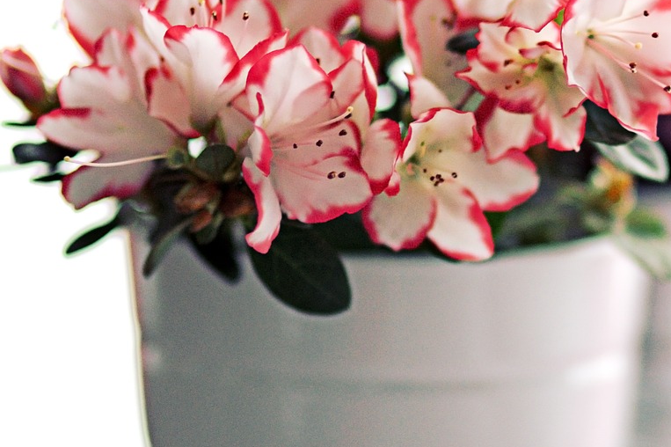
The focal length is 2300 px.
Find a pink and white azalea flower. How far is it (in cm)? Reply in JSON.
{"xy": [297, 144], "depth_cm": 53.1}
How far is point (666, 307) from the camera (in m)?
0.690
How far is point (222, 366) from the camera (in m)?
0.594
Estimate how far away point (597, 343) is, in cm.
61.5
